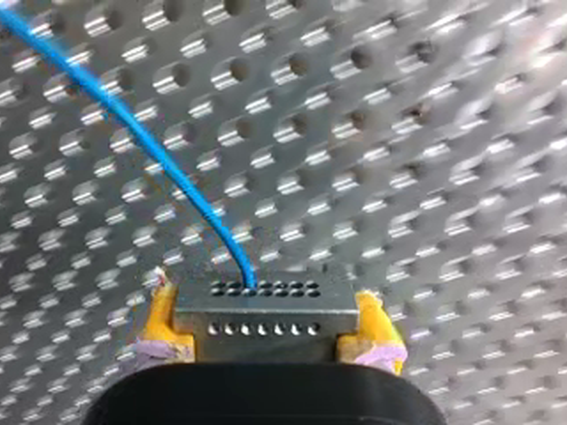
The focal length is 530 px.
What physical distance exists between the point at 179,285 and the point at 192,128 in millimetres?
80

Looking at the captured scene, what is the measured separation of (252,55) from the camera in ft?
0.572

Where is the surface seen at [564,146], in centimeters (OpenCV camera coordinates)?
(9.2, -2.2, 18.1)

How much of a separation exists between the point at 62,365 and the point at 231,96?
0.508 feet

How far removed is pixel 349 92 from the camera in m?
0.178

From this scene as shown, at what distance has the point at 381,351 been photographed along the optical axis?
0.364 ft

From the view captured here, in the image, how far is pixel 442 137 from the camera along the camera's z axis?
0.182 meters

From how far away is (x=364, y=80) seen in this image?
0.575 ft

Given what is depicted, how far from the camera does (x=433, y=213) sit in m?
0.195

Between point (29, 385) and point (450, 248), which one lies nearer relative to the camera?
point (450, 248)

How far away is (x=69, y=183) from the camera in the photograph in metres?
0.201

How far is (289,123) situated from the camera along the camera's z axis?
7.24 inches

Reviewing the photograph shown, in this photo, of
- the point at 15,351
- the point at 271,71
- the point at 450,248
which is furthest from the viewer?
the point at 15,351

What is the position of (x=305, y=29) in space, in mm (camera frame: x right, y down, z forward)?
(7, -57, 169)

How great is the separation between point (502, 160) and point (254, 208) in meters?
0.087

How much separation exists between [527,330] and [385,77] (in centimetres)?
11.9

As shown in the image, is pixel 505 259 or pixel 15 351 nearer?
pixel 505 259

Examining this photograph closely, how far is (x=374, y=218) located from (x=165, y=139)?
0.081m

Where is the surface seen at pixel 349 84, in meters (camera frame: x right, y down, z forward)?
(0.022, -0.042, 0.176)

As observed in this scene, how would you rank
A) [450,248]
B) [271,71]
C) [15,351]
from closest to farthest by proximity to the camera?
[271,71]
[450,248]
[15,351]

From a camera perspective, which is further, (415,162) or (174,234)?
(174,234)

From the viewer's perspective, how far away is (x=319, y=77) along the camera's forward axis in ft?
0.577

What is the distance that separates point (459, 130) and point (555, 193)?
42mm
